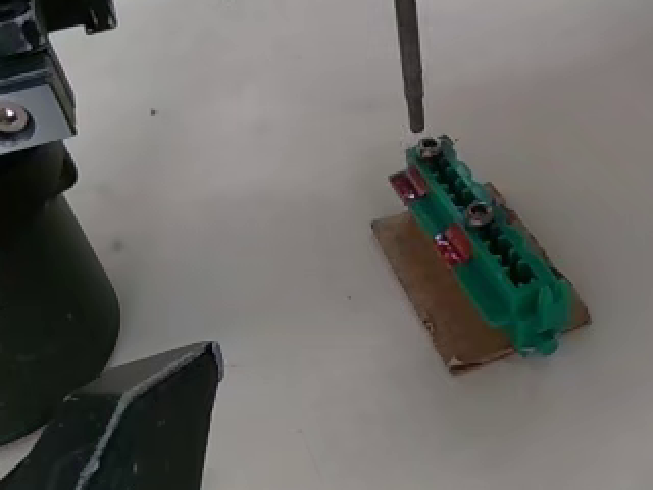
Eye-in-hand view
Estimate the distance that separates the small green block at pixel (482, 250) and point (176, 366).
6.5 cm or so.

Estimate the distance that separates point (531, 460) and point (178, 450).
6.1 cm or so.

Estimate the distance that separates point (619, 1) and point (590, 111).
4.9 cm or so.

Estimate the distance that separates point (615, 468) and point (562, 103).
9.4 cm or so.

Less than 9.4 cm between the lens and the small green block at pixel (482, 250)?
No.

